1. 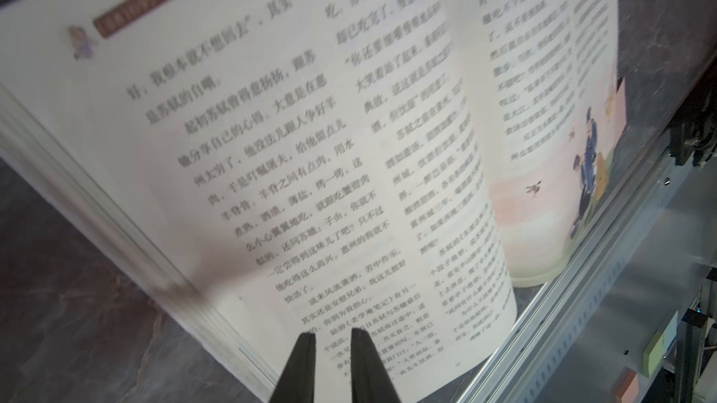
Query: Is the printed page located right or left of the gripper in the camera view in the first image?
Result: right
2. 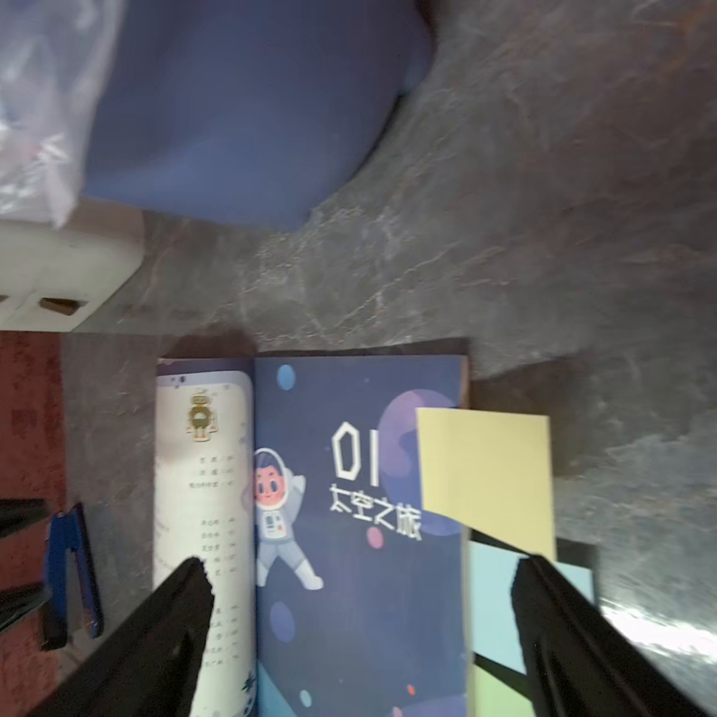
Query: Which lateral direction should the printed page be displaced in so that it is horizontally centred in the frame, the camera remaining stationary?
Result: right
